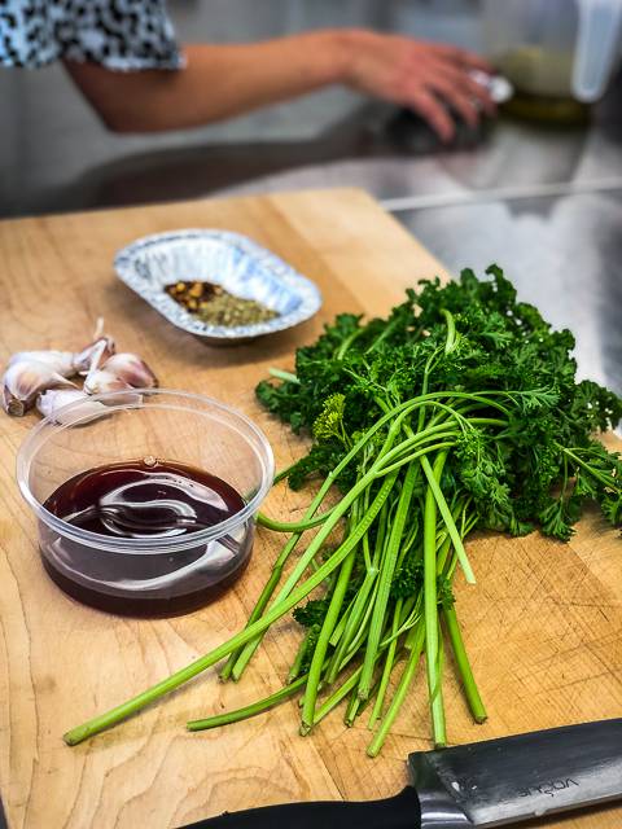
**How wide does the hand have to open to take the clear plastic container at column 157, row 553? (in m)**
0.104

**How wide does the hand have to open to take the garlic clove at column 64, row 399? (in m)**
0.017

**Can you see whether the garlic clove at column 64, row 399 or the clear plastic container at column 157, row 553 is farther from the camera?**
garlic clove

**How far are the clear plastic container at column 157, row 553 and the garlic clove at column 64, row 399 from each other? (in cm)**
13.8

